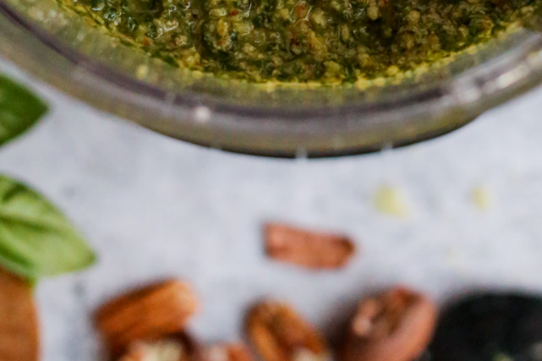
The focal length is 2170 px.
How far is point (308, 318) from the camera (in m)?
0.624
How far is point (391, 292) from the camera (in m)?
0.621
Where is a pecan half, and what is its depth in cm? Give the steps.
Location: (146, 314)
Endpoints: (99, 330), (195, 295)
Size in pixels = √((195 − 99)² + (330 − 295)²) = 102 px
Physical size ≈ 2.9 cm
Distance = focal length × physical size ÷ size in pixels = 2170 × 2.9 ÷ 102 = 61.7 cm
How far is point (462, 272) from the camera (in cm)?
62.4
